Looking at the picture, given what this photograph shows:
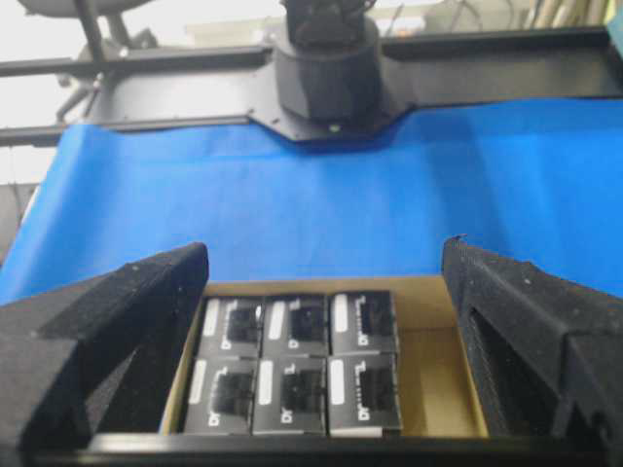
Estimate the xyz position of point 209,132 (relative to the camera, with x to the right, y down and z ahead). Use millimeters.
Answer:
(-113, -127, 733)

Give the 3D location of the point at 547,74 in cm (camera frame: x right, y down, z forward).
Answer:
(29.8, -20.9, 78.5)

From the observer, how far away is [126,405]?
0.121 meters

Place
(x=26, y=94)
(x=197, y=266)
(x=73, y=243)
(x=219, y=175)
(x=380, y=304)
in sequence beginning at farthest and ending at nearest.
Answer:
(x=26, y=94)
(x=219, y=175)
(x=73, y=243)
(x=380, y=304)
(x=197, y=266)

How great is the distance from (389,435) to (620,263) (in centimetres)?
28.9

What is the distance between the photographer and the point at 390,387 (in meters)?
0.435

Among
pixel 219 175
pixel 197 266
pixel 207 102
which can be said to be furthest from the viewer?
pixel 207 102

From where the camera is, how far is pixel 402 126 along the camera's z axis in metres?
0.710

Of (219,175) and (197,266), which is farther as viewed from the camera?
(219,175)

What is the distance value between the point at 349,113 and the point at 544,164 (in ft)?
0.706

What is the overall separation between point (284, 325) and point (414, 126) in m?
0.331

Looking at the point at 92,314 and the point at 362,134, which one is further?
the point at 362,134

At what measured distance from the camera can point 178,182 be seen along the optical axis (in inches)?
26.92

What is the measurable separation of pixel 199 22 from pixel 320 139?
0.499 meters

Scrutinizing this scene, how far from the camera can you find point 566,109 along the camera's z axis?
70.4 cm

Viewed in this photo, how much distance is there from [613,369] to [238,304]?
425 millimetres

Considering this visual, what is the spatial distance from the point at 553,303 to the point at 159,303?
7.2 cm

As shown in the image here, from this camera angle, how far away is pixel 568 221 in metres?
0.600

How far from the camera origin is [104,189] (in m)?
0.682

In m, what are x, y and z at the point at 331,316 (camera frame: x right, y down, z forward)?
(0.018, 0.056, 0.479)

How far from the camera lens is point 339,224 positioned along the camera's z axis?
0.620m

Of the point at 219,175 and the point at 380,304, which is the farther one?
the point at 219,175

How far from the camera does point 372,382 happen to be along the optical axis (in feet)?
1.438
